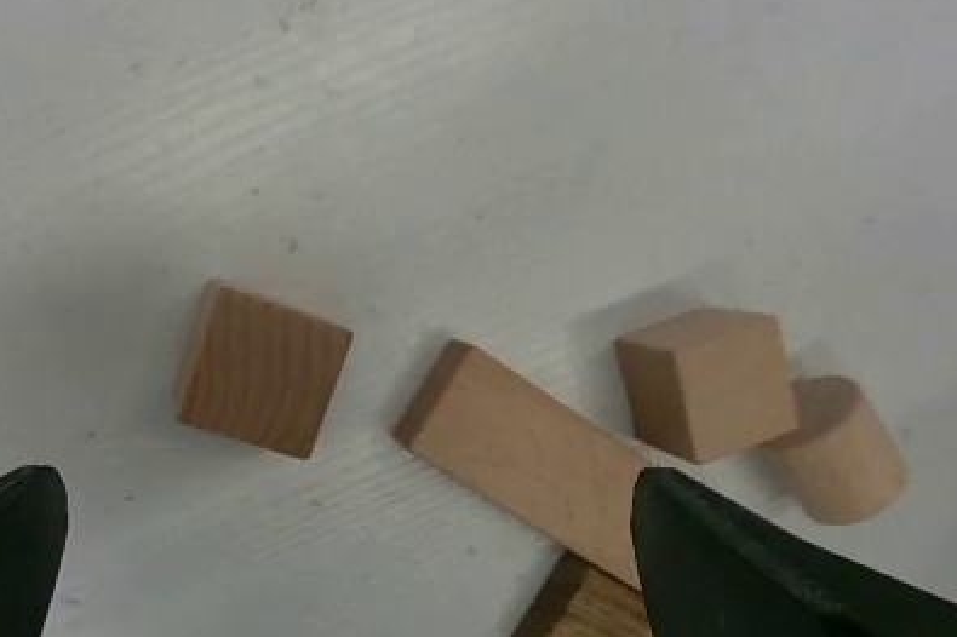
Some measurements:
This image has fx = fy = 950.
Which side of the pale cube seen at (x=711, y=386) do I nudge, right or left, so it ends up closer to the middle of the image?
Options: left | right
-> right
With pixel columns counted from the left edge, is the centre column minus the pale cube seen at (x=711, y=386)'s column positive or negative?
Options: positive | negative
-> negative
